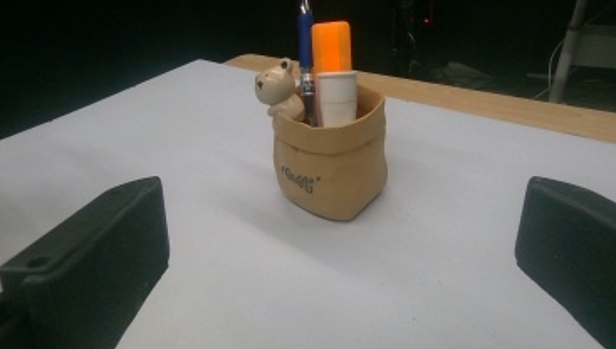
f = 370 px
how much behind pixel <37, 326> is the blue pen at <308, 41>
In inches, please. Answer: 8.1
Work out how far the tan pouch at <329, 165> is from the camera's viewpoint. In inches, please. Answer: 9.1
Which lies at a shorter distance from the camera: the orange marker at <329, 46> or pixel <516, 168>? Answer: orange marker at <329, 46>
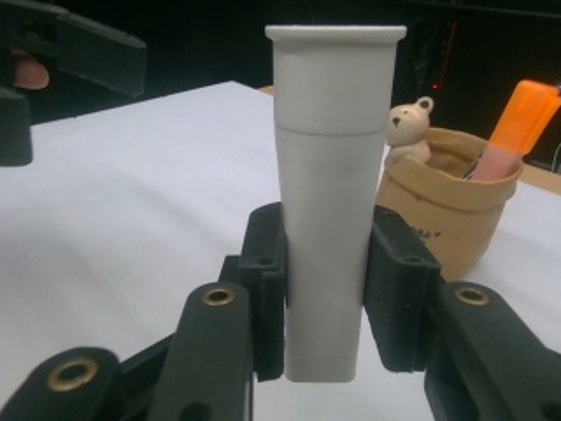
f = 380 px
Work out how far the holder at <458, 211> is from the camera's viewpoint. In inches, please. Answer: 8.4
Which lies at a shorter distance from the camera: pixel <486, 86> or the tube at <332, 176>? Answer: tube at <332, 176>
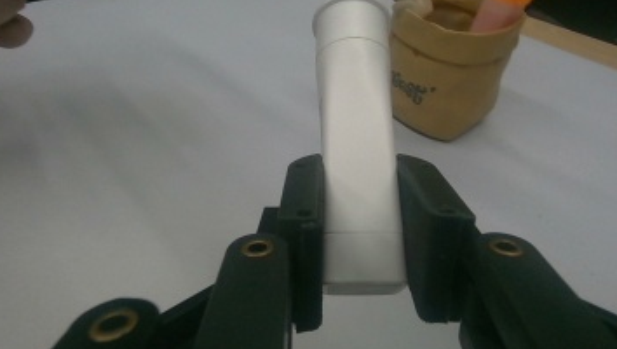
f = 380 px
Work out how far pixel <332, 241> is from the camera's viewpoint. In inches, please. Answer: 3.1
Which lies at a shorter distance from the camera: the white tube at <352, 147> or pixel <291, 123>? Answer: white tube at <352, 147>
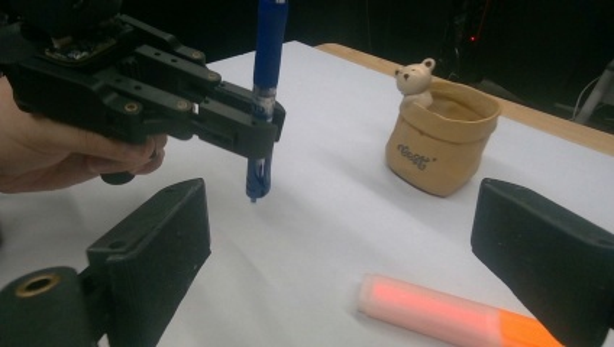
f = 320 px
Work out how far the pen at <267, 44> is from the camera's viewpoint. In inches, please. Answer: 5.3
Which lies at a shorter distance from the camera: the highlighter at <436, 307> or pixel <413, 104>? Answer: highlighter at <436, 307>
